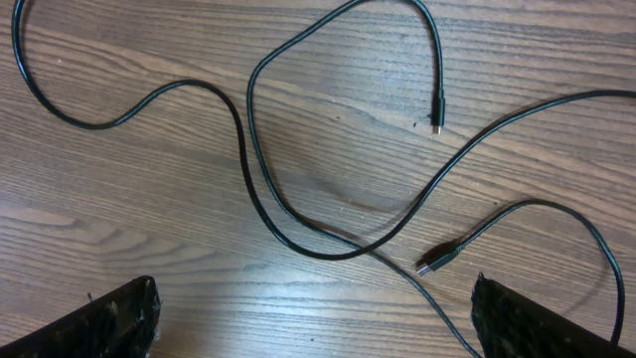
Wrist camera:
What's the distance to the spot at (231,255) from the camera position?
a) 15.4 cm
b) 30.5 cm
c) 60.7 cm
-> b
Looking at this photo, would you say the spot at (126,173) is nearer to the camera than the spot at (548,330)?
a) Yes
b) No
-> b
For this image, is the spot at (573,265) less than 12 cm away from the camera?
a) No
b) Yes
-> a
How far from the camera would you say the spot at (310,186) is?
a) 7.9 cm
b) 18.7 cm
c) 12.1 cm
d) 28.8 cm
-> d
Work out how far the spot at (589,269) is from the camera's viewpoint.
a) 64.5 cm
b) 29.9 cm
c) 43.9 cm
d) 20.4 cm
-> b
